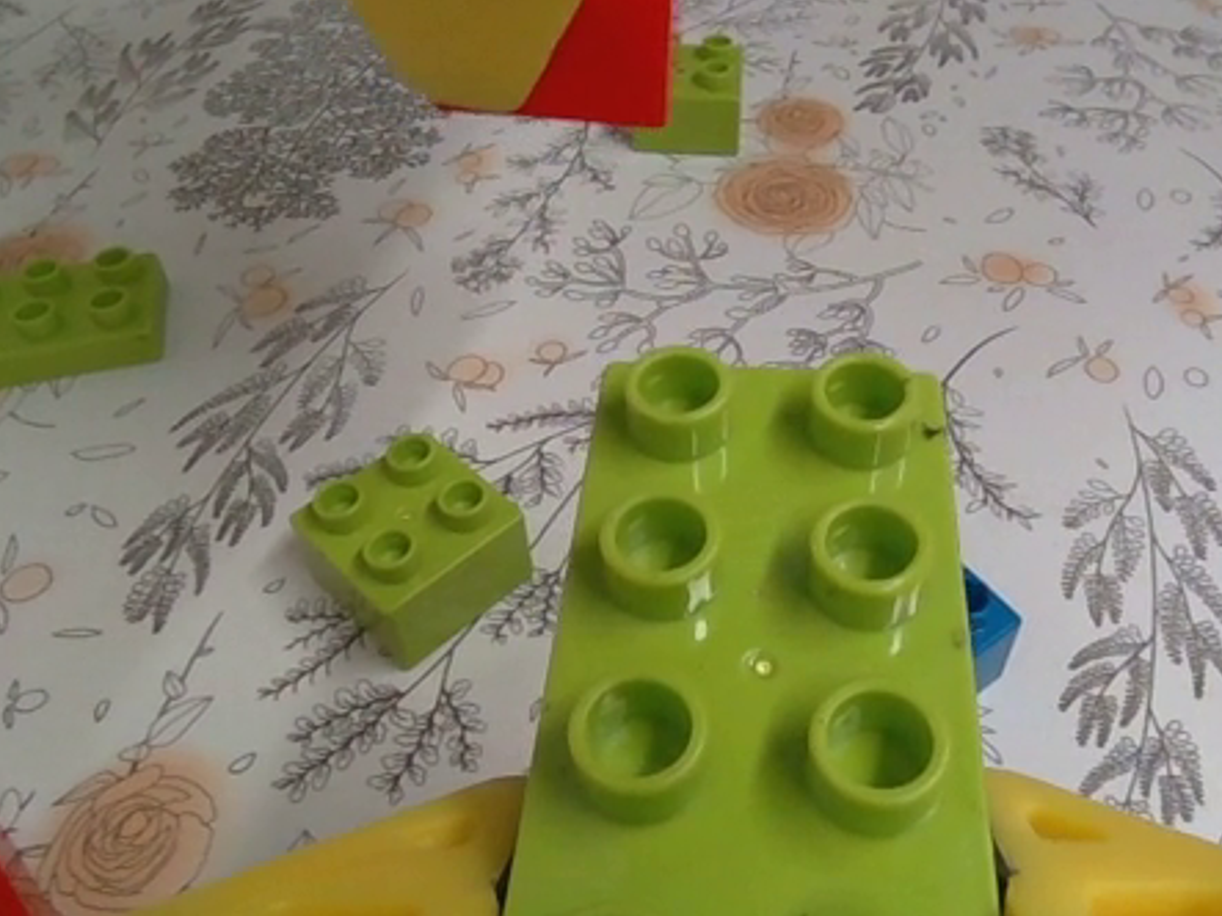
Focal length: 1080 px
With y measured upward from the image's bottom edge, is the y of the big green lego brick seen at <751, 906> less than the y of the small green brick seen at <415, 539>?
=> yes
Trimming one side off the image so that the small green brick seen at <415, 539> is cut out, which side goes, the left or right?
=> left
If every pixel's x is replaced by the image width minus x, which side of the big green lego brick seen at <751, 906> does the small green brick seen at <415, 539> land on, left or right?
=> right
